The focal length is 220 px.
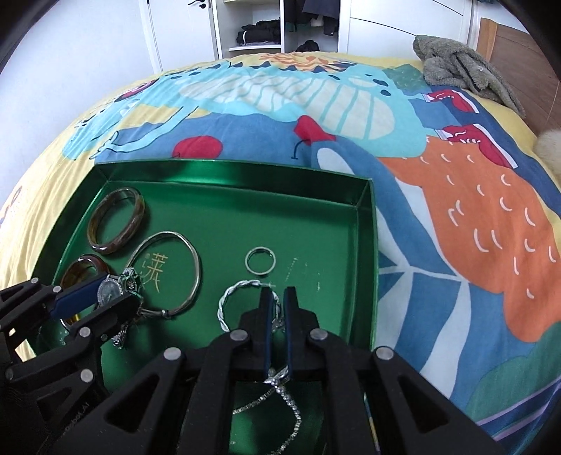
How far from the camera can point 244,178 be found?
168mm

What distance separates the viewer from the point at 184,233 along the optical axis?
0.160m

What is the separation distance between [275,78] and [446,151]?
0.341 metres

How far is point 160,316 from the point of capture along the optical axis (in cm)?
12.6

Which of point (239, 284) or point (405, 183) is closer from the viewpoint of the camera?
point (239, 284)

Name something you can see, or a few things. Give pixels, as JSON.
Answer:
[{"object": "hoop earrings", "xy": [245, 298]}]

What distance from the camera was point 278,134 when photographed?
0.212 m

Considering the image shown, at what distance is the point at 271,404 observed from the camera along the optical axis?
3.80 inches

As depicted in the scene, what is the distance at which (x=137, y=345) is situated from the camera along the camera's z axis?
0.114 m

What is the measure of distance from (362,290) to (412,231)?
6.5 centimetres

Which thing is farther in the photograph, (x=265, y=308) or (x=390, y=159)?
(x=390, y=159)

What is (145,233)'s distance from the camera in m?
0.161

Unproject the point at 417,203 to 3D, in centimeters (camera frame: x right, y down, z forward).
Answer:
(12.0, -2.7, 15.5)

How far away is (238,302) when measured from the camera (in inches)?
5.17

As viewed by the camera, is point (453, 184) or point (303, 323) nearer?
point (303, 323)

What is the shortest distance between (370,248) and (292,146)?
0.427 feet

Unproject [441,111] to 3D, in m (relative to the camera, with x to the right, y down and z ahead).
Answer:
(0.296, -0.223, 0.253)

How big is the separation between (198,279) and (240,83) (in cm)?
39.2
